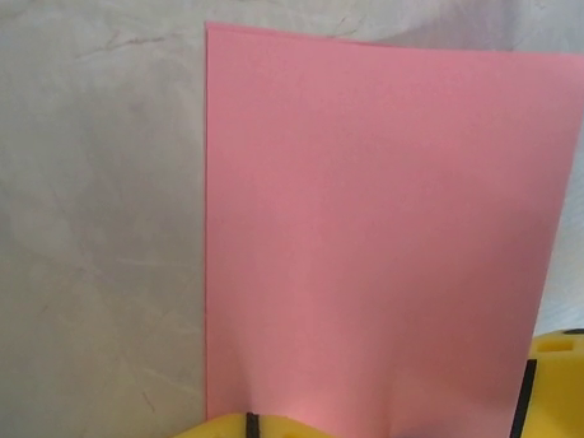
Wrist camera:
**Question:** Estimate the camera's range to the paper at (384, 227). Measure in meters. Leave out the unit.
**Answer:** 0.102

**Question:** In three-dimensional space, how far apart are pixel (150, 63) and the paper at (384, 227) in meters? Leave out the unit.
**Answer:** 0.057

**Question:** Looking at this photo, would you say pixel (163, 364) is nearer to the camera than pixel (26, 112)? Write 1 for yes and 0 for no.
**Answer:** 0

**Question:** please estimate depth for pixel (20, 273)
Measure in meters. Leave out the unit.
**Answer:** 0.057

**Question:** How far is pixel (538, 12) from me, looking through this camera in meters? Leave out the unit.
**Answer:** 0.136

